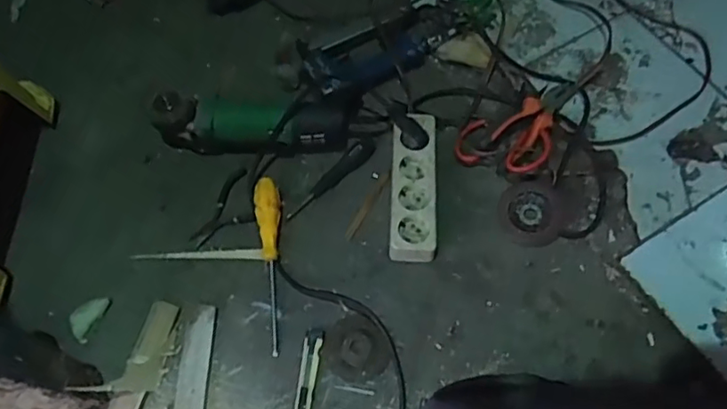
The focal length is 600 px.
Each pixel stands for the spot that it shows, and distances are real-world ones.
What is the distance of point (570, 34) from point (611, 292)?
0.42 meters

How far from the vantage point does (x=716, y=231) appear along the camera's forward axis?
30.07 inches

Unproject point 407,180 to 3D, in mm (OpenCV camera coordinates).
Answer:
(57, -31, 777)

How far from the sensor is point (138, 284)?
2.470 feet

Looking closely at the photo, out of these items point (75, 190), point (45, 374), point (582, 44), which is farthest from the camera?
point (582, 44)

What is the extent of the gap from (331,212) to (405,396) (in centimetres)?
24.8

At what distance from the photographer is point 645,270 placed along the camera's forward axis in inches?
29.13

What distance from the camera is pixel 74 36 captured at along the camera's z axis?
91.3 cm

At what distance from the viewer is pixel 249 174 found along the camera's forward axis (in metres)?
0.81

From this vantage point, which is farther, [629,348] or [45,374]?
[629,348]

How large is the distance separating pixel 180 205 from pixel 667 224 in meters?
0.63

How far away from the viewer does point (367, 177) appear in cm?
81.1

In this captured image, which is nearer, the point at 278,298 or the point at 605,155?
the point at 278,298

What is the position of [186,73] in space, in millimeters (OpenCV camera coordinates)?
(-265, -196, 903)

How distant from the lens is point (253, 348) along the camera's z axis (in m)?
0.71

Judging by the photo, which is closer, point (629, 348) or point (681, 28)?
point (629, 348)

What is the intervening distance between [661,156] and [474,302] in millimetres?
343

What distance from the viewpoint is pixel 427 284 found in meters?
0.74

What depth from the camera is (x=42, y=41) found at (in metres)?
0.90

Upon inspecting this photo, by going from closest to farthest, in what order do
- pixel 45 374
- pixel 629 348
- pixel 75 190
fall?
pixel 45 374
pixel 629 348
pixel 75 190

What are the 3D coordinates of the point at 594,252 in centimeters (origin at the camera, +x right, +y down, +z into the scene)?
(29.2, 6.0, 76.4)

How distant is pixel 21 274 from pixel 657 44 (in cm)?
94.7

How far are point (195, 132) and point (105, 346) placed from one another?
0.929ft
